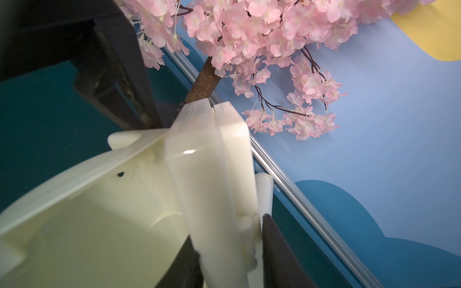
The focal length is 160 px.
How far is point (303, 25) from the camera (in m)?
0.230
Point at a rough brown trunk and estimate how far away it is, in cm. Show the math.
Position in the image: (207, 81)
Opposite edges: (196, 79), (214, 89)
Size in pixels = sqrt((214 - 196)**2 + (89 - 79)**2) = 21 px
Actual size ~ 4.7 cm
Distance = focal length * actual size / size in pixels = 160 * 4.7 / 21 = 35.8 cm
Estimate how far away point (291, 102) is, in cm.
41.7
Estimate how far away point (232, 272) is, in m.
0.070
